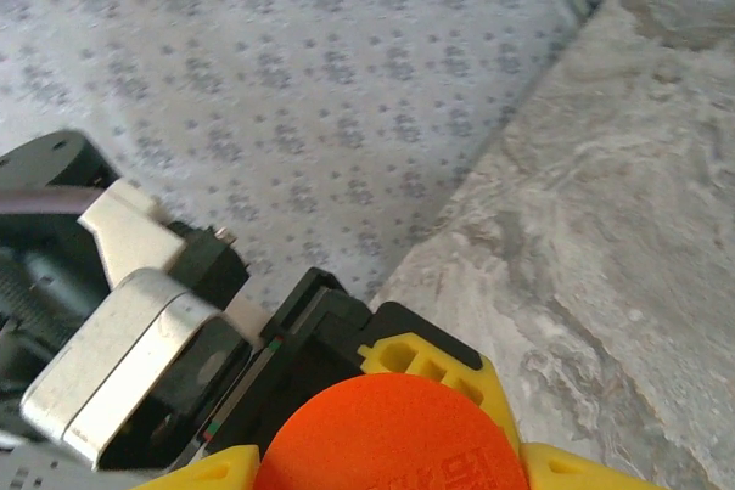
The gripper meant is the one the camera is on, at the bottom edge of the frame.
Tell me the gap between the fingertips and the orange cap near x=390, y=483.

It's 11 millimetres.

